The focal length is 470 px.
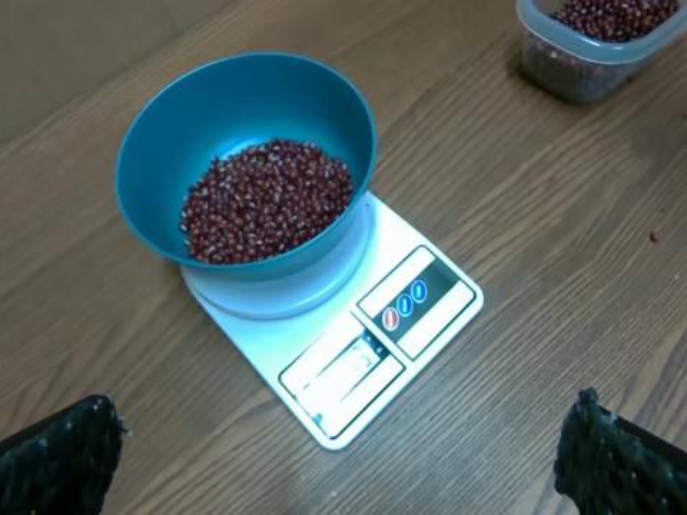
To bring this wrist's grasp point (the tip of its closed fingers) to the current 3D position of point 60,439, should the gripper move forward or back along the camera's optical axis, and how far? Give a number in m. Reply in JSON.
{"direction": "back", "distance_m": 0.018}

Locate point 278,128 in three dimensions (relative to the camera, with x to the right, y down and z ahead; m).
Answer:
(-0.052, -0.103, 0.369)

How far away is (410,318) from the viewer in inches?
12.70

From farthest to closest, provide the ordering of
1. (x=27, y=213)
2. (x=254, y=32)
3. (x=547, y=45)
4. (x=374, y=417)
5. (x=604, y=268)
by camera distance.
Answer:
(x=254, y=32)
(x=27, y=213)
(x=547, y=45)
(x=604, y=268)
(x=374, y=417)

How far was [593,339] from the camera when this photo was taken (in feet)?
1.052

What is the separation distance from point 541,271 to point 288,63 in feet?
0.784

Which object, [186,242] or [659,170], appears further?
[659,170]

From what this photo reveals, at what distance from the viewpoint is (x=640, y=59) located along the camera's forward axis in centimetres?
35.0

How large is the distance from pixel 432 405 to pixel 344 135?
7.89 inches

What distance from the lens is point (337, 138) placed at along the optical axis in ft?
1.151

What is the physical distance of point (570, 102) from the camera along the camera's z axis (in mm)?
411

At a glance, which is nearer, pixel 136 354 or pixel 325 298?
pixel 325 298

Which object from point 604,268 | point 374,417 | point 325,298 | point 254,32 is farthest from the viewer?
point 254,32

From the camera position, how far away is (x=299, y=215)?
0.319m

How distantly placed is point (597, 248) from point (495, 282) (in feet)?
0.275

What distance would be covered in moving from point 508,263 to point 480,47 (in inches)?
9.33

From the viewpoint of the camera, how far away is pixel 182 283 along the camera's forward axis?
1.221 ft

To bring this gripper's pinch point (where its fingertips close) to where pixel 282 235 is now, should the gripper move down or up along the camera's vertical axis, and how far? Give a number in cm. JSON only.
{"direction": "up", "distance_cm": 4.9}

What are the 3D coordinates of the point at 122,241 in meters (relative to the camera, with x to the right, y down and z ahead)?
(-0.189, -0.014, 0.397)

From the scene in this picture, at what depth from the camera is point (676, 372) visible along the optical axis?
30.6cm

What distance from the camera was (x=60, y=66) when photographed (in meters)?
0.456

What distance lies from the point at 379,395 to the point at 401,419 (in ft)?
0.079

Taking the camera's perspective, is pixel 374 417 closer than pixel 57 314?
Yes

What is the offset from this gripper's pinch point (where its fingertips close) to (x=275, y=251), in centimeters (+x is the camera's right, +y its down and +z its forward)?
(-4.5, -3.8, 21.3)

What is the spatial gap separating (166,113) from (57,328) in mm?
191

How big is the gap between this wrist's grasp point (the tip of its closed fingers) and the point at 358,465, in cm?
22.9

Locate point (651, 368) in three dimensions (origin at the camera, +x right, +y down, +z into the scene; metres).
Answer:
(0.208, 0.075, 0.309)
